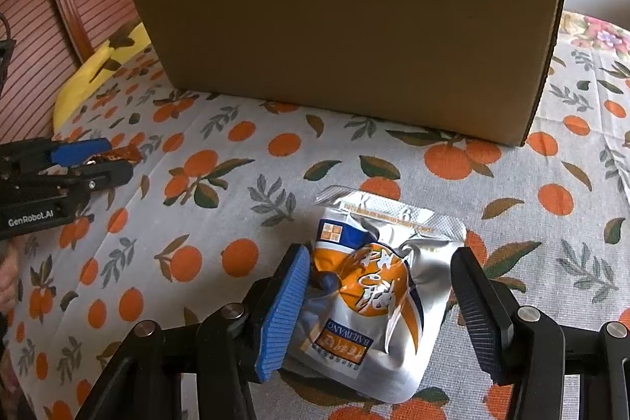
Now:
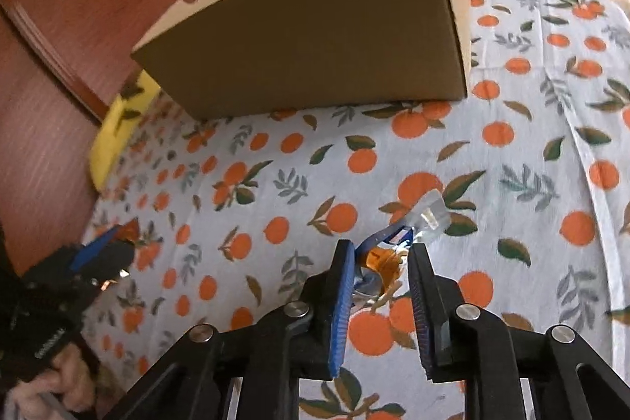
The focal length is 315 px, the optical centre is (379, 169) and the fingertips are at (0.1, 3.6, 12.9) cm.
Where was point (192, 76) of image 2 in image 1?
[185, 27]
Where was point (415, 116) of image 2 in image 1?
[456, 153]
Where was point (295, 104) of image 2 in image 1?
[299, 99]
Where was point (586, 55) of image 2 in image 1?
out of view
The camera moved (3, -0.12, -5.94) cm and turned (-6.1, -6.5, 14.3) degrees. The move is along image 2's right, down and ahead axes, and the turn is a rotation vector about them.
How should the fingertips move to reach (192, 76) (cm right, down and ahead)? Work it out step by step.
Same point in image 1: (185, 27)
Lens distortion: significant, but it mostly cancels in the depth
With the camera's turn undone = (185, 27) rotated by (6.1, 6.5, -14.3) degrees = (192, 44)
Parallax in y = 44 - 76 = -32 px
Pixels from centre = 44 - 169 = -125 px
Depth = (focal length * move down - pixels from centre * move ahead) / parallax = (315 * (-0.12) - (-125) * (-5.94)) / (-32) = (-37.8 - 742.5) / (-32) = -780.3 / (-32) = 24.4 cm
Right of the camera: about -17.3 cm
Down from the camera: about -8.6 cm
Offset = (right, down, depth) - fingertips = (-17.3, -8.6, 24.4) - (0.1, 3.6, 12.9) = (-17.4, -12.2, 11.5) cm
If I closed now, would that point be between the fingertips? no
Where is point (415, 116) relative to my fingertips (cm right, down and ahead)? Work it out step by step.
Same point in image 1: (456, 153)
Lens distortion: small
With the camera's turn undone = (456, 153) rotated by (6.1, 6.5, -14.3) degrees = (485, 94)
Parallax in x = 485 - 415 = 70 px
Pixels from centre = 485 - 379 = 106 px
Depth = (focal length * move right - pixels from centre * move ahead) / parallax = (315 * 3 - 106 * (-5.94)) / 70 = (945 - (-629.64)) / 70 = 1574.64 / 70 = 22.5 cm
Right of the camera = (x - centre x) * depth / focal length = (415 - 379) * 22.5 / 315 = 2.6 cm
Down from the camera = (y - centre y) * depth / focal length = (116 - 169) * 22.5 / 315 = -3.8 cm
Offset = (right, down, depth) - fingertips = (2.6, -3.8, 22.5) - (0.1, 3.6, 12.9) = (2.5, -7.4, 9.6) cm
If I closed now, would that point be between the fingertips? no
